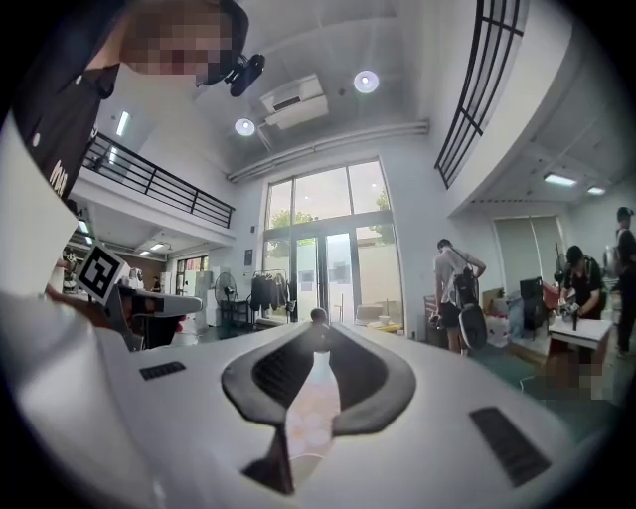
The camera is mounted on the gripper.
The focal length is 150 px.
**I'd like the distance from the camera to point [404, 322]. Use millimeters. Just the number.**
2563

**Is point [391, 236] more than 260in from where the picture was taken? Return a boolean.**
false

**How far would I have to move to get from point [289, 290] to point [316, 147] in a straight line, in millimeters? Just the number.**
3833

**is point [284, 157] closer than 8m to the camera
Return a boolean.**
true

